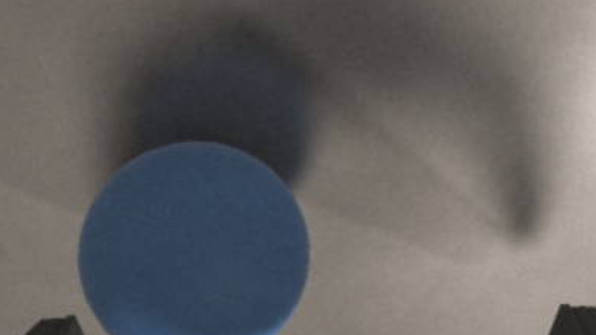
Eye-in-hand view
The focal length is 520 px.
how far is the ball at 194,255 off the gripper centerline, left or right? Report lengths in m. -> 0.018 m to the left
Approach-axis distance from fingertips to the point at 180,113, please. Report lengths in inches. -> ~0.6 in
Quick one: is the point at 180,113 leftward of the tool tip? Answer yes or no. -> Yes
